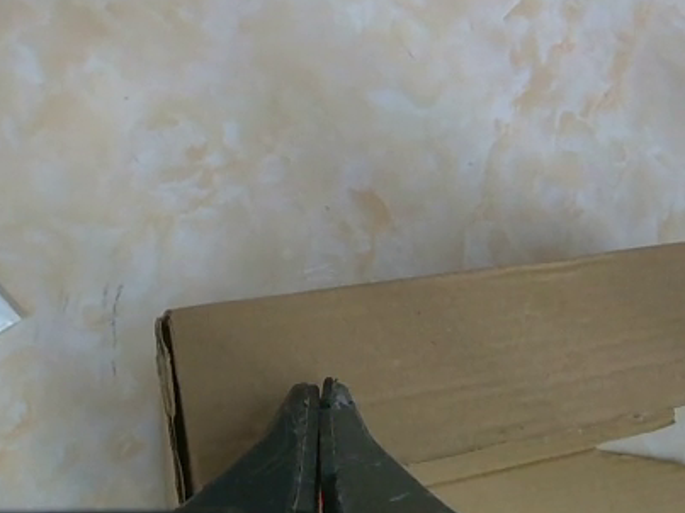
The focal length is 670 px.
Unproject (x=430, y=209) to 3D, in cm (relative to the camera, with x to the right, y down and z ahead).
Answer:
(3.8, -2.0, 29.1)

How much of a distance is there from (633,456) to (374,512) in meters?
0.246

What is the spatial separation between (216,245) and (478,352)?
4.95 inches

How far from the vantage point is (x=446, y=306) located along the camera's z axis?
0.177 metres

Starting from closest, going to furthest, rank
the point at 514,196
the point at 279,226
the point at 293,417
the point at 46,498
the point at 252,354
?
the point at 293,417, the point at 252,354, the point at 46,498, the point at 279,226, the point at 514,196

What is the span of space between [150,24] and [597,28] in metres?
0.219

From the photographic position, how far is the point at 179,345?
0.506 ft

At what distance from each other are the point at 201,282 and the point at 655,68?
0.256 metres

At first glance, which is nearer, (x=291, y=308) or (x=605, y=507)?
(x=291, y=308)

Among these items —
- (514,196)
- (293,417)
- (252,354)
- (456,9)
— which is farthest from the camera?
(456,9)

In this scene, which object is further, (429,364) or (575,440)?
(575,440)

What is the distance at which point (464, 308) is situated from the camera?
0.178 metres

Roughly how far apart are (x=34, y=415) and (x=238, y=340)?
112 mm

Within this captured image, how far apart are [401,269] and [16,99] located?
16.6 centimetres

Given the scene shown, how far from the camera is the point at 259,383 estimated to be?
0.508 feet

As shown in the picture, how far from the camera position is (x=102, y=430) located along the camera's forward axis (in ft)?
0.752

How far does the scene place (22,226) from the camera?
0.242 metres

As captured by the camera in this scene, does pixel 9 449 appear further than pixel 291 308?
Yes

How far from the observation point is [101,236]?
0.249 metres

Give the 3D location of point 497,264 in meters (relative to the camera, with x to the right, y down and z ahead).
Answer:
(0.067, 0.004, 0.293)

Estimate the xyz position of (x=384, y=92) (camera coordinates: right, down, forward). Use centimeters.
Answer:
(1.8, -7.2, 30.2)

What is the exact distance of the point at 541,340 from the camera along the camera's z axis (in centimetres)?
17.9

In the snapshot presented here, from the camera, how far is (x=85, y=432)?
22.8cm
